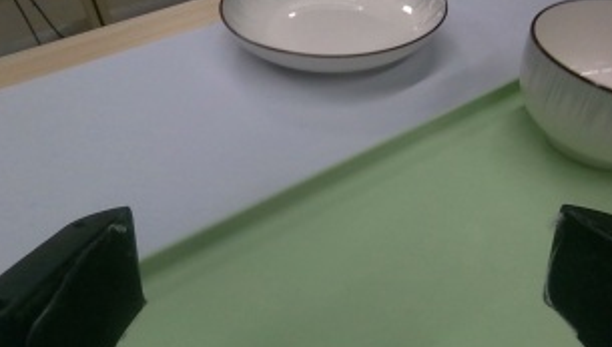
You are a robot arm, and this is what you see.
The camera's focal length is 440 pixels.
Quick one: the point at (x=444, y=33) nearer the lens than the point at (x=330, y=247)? no
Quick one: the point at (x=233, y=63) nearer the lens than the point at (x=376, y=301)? no
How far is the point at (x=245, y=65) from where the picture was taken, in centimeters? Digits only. 34.9
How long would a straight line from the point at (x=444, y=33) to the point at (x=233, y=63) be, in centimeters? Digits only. 18.1
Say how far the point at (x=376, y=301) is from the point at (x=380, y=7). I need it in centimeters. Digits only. 28.8
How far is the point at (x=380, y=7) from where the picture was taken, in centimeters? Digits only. 39.6
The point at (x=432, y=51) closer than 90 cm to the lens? yes
